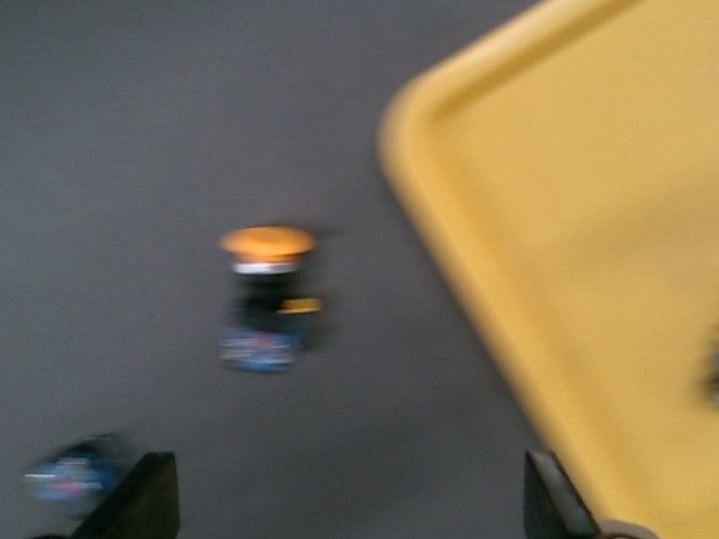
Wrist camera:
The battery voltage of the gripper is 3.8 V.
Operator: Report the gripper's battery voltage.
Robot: 3.8 V
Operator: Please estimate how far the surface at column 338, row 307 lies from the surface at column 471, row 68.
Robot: 152 millimetres
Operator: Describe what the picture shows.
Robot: A blurry view of a dark grey surface with a yellow tray on the right, a small orange-topped object with a black and blue body near the middle, and another dark and blue object at the lower left beside the gripper.
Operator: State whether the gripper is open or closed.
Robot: The gripper is open.
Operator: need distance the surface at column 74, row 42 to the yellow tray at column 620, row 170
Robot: 301 millimetres
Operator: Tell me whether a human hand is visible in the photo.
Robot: No, there isn't one.
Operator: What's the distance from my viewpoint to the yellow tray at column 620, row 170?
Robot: 309 millimetres
